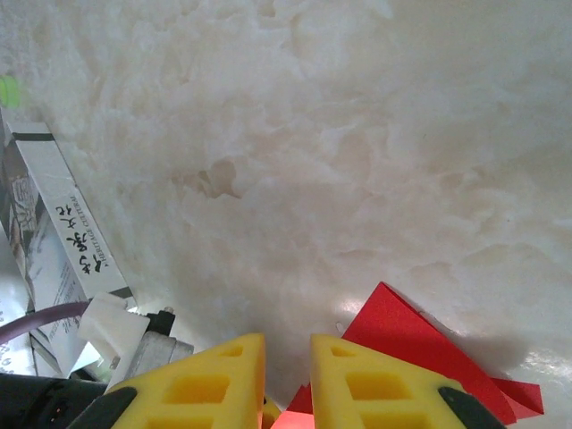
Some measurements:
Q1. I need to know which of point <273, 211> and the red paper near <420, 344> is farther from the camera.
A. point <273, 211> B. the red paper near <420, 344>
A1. A

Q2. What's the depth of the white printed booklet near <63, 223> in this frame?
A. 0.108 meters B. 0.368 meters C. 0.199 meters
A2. B

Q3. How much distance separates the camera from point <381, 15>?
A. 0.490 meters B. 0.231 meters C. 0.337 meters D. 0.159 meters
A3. D

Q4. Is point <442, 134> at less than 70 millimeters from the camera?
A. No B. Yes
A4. A

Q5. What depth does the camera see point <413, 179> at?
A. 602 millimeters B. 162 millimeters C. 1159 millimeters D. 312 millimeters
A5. B

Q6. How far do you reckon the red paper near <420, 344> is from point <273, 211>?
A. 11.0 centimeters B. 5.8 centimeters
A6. A

